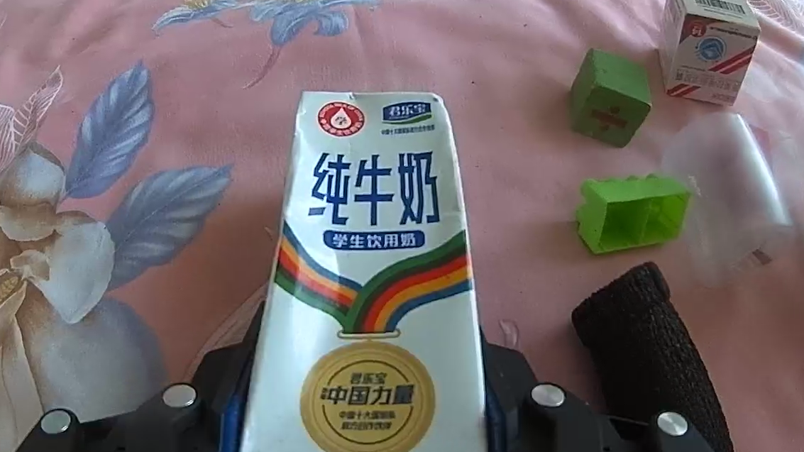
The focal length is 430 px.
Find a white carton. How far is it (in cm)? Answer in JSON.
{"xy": [365, 415], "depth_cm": 7.8}
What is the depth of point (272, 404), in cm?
7.9
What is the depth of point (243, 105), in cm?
18.7
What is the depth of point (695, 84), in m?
0.17
